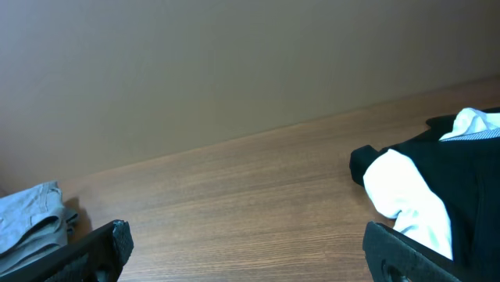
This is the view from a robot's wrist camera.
Straight-line range from the fingertips to the white garment at (401, 196): 0.26 meters.
The distance from the fingertips to the black garment at (457, 164) is 0.35 meters.
